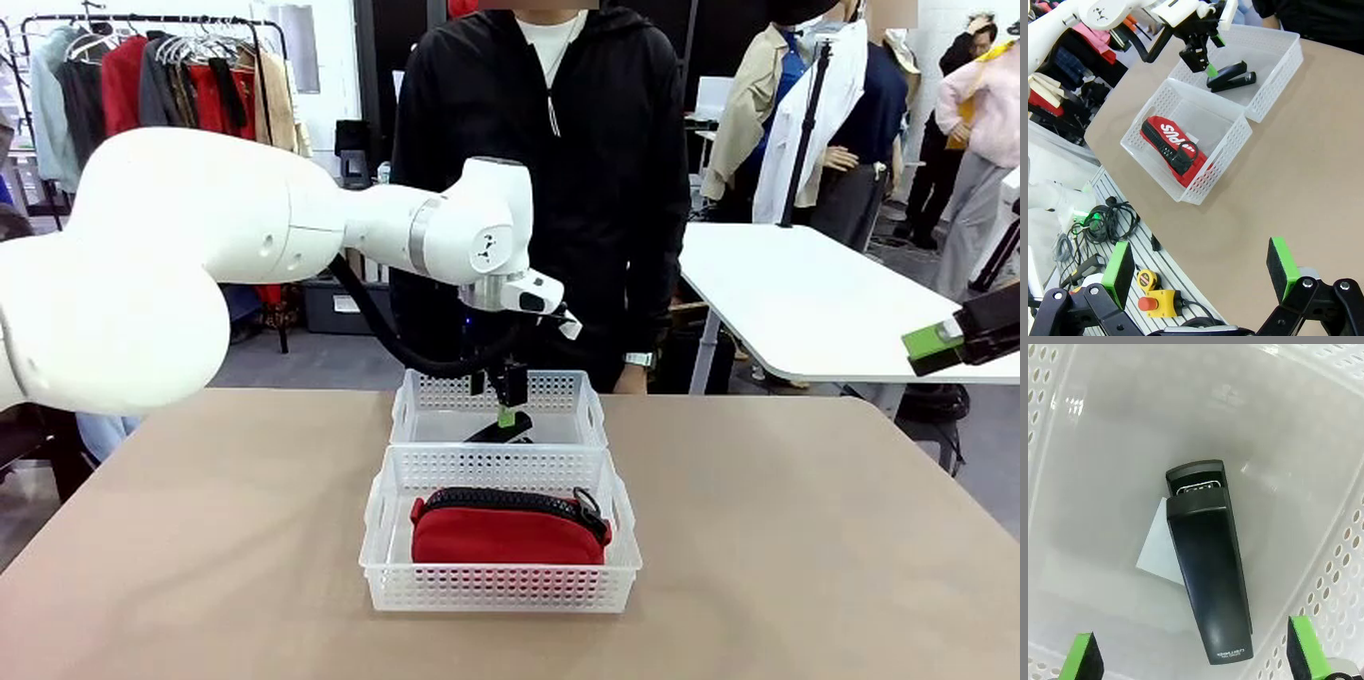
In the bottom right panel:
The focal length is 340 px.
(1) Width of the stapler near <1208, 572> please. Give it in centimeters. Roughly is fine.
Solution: Around 3 cm.
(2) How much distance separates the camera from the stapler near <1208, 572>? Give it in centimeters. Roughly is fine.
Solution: Around 16 cm.
